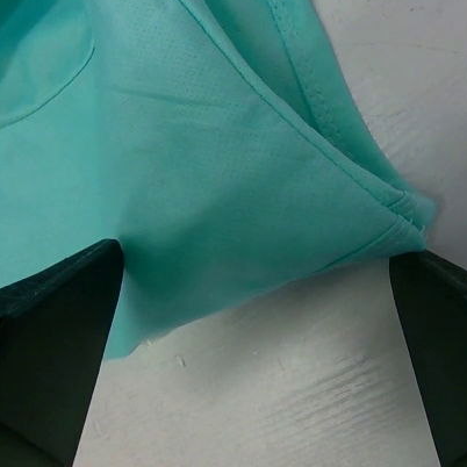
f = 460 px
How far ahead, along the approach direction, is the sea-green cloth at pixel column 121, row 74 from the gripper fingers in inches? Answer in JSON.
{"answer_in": 1.5}

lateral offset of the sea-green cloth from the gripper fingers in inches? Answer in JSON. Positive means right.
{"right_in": -1.6}

